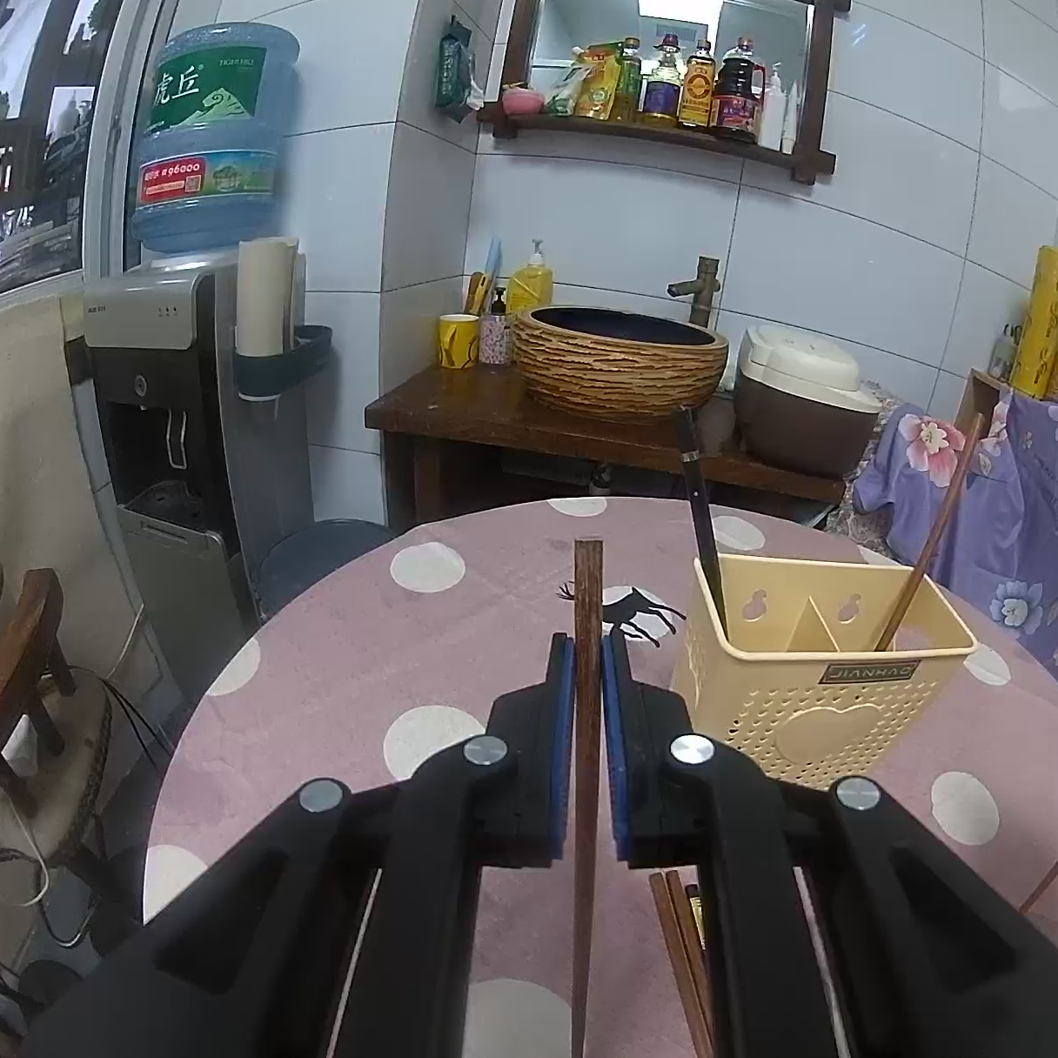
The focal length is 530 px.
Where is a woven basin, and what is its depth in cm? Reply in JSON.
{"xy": [617, 363], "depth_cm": 77.9}
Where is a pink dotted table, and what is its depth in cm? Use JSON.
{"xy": [378, 641], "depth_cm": 37.9}
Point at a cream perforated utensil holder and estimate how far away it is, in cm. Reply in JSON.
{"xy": [805, 701], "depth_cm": 21.2}
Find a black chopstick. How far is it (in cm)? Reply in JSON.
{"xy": [695, 501], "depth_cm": 23.9}
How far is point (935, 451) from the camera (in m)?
0.74
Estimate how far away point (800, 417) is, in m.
0.72
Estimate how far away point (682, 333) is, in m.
1.03
